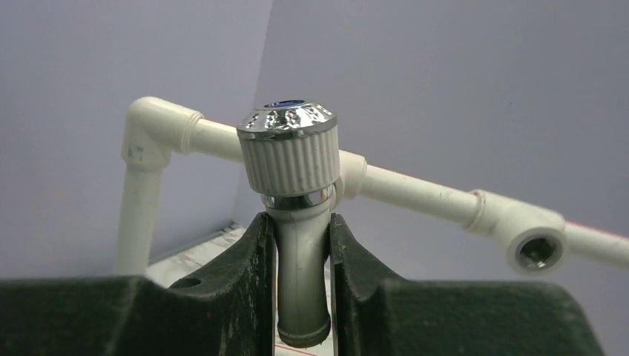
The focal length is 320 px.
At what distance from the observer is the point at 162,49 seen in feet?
1.880

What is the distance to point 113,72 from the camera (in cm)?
51.2

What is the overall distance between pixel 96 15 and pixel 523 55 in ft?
2.252

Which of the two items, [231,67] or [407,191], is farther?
[231,67]

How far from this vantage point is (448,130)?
0.630 m

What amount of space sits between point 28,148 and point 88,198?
0.125 metres

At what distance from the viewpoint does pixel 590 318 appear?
58.8 cm

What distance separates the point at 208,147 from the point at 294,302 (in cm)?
13.5

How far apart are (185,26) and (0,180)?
1.247ft

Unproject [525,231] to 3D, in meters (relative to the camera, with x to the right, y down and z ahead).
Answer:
(0.128, 0.031, 0.195)

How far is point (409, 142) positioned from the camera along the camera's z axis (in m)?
0.669

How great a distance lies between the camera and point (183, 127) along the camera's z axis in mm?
216

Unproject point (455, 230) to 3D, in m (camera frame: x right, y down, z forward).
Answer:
(0.288, 0.104, 0.662)

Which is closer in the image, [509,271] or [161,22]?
[161,22]

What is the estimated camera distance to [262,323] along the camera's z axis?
0.314ft

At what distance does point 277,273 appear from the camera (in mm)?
128

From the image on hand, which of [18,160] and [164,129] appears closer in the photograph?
[164,129]
